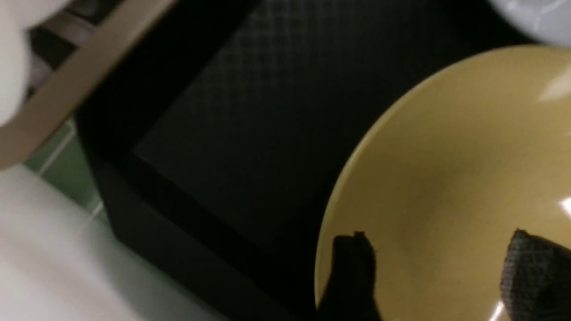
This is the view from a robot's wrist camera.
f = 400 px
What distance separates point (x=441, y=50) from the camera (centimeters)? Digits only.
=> 25.5
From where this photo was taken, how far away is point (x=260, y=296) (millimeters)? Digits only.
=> 231
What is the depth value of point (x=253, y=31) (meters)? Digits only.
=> 0.243
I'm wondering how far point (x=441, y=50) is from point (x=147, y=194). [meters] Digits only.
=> 0.199
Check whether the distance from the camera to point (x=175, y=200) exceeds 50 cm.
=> no
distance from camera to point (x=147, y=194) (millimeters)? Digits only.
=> 226
